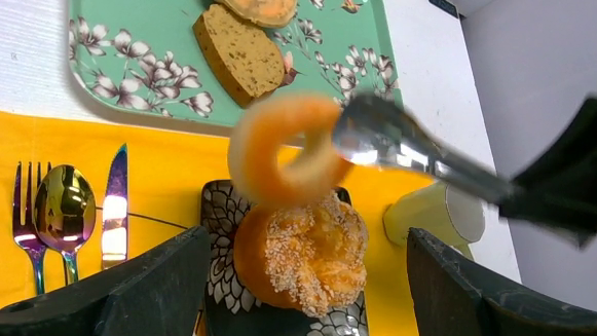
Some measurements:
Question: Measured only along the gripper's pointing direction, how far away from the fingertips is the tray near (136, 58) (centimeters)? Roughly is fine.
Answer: 26cm

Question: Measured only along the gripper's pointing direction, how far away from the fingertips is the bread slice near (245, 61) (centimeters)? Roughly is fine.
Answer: 31cm

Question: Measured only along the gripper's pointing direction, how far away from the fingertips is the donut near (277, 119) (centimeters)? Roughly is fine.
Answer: 12cm

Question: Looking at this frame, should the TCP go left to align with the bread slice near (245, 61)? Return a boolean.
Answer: true

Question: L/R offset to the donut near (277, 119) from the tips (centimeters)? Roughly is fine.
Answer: left by 2cm

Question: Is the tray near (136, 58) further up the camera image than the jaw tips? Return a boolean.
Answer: true

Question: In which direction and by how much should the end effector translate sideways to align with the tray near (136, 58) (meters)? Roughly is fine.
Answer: left by 0.18m

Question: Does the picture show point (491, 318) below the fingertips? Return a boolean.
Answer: true

